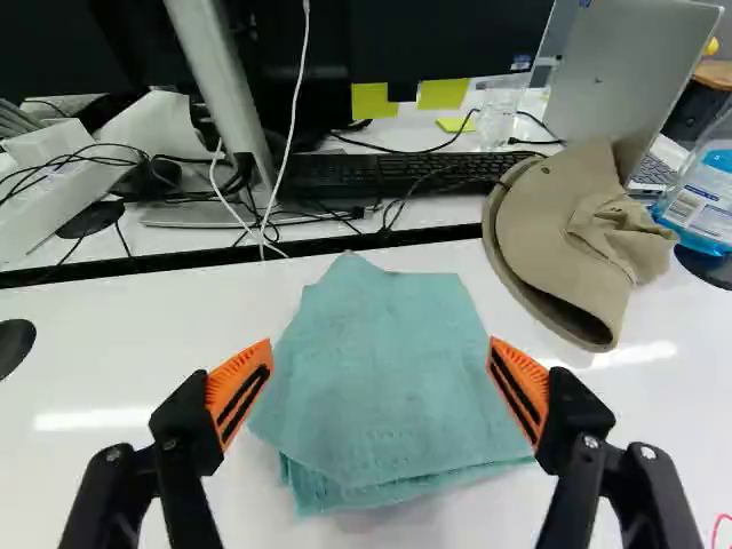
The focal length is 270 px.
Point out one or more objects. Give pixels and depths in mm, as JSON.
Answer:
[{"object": "white table", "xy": [103, 332], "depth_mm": 272}, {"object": "keyboard", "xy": [389, 174], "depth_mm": 409}, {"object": "tan cap", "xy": [583, 235], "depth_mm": 316}, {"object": "folded green towel", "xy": [382, 389], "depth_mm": 206}]

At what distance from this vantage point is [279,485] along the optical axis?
191 mm

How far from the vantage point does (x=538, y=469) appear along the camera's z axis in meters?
0.198

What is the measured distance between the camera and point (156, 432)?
0.328 feet

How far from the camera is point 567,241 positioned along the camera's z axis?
0.324 metres

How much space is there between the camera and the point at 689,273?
32.5cm

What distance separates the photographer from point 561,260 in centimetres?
30.5

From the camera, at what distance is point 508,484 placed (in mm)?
192

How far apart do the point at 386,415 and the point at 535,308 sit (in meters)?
0.201

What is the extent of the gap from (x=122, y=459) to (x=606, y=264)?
0.398 m

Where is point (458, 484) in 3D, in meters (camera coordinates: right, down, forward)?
(0.058, 0.143, 0.193)

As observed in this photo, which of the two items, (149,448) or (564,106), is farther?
(564,106)

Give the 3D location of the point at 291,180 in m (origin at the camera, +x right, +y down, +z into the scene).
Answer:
(-0.121, -0.148, 0.386)

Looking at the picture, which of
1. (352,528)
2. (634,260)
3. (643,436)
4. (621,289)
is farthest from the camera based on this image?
(634,260)

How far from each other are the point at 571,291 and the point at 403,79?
1.087ft

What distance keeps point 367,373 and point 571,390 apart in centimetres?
13.4

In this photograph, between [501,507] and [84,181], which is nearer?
[501,507]

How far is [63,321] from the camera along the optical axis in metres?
0.279
